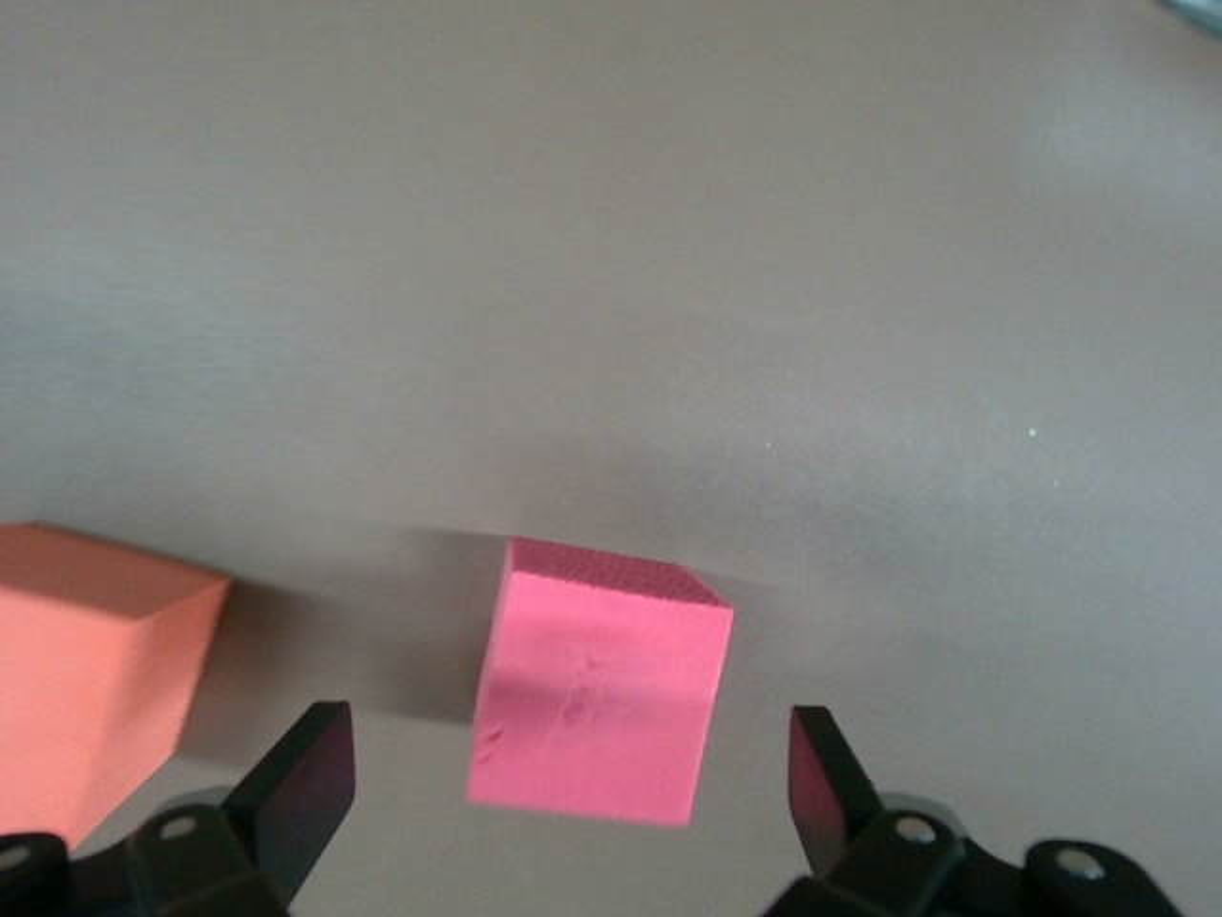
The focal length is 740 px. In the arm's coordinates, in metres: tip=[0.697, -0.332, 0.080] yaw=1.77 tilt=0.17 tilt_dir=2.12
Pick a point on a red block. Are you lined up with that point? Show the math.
Red block: pixel (602, 681)
Going straight down, the gripper lands at: (561, 707)
Gap right in the image ≈ 0.010 m
Gap up in the image ≈ 0.006 m
Image right, in the arm's axes = (cos(yaw), sin(yaw)) = (cos(1.77), sin(1.77)) = (-0.198, 0.980)
Image up, in the arm's axes = (-sin(yaw), cos(yaw)) = (-0.980, -0.198)
Move = gap right · image right + gap up · image up = 0.010 · (-0.198, 0.980) + 0.006 · (-0.980, -0.198) = (-0.008, 0.009) m
New position = tip + move = (0.697, -0.332) + (-0.008, 0.009) = (0.689, -0.323) m
Distance to move = √((-0.008)² + 0.009²) = 0.012 m
Lined up (within 0.02 m)? 0.012 < 0.02, so yes
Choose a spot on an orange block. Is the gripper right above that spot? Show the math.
Orange block: pixel (86, 660)
Going straight down, the gripper lands at: (561, 707)
Gap right in the image ≈ -0.112 m
Gap up in the image ≈ 0.018 m
Image right, in the arm's axes = (cos(yaw), sin(yaw)) = (cos(1.77), sin(1.77)) = (-0.198, 0.980)
Image up, in the arm's axes = (-sin(yaw), cos(yaw)) = (-0.980, -0.198)
Move = gap right · image right + gap up · image up = -0.112 · (-0.198, 0.980) + 0.018 · (-0.980, -0.198) = (0.005, -0.113) m
New position = tip + move = (0.697, -0.332) + (0.005, -0.113) = (0.702, -0.445) m
Distance to move = √(0.005² + (-0.113)²) = 0.113 m
Lined up (within 0.02 m)? 0.113 ≥ 0.02, so no
